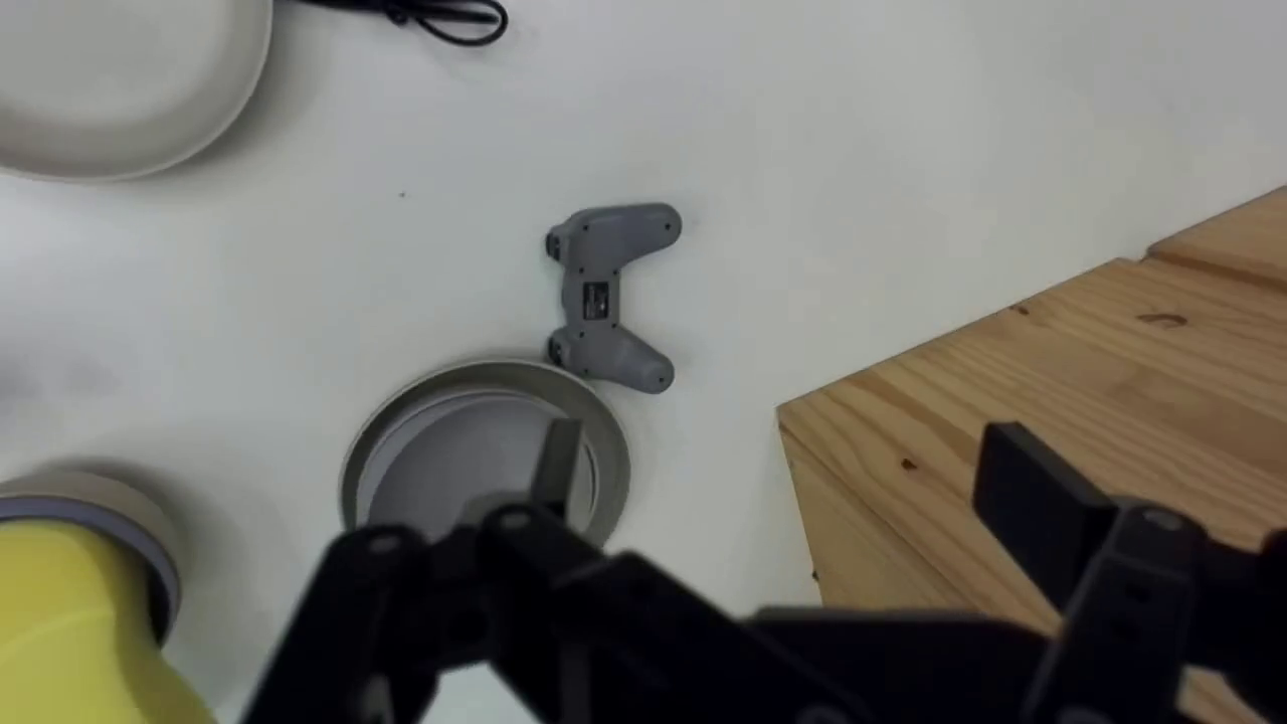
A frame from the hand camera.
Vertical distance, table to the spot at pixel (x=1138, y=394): 20.0 centimetres
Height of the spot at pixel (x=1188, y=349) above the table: 18.2 centimetres
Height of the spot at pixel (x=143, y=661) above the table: 12.1 centimetres
